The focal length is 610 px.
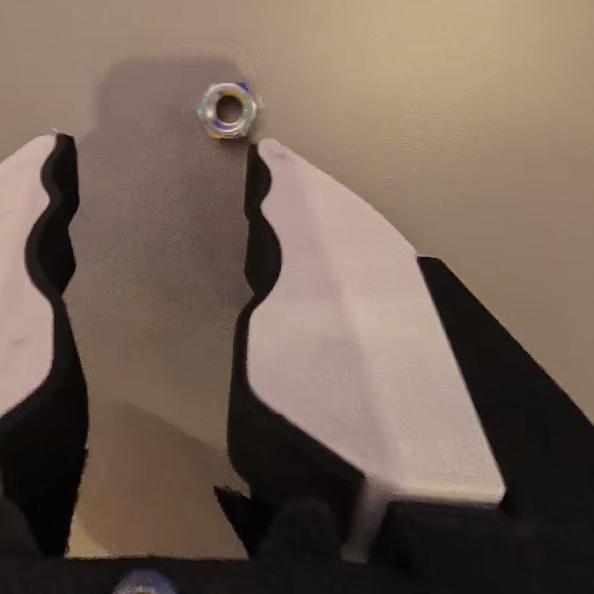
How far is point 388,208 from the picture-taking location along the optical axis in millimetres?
194

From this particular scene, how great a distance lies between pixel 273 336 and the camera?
83 millimetres

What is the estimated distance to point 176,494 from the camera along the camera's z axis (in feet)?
0.759

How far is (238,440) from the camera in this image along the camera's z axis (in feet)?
0.263

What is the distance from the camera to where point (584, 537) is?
7.1 centimetres

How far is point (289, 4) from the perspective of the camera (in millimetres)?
171

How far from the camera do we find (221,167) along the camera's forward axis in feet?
0.619

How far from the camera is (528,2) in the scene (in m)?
0.172
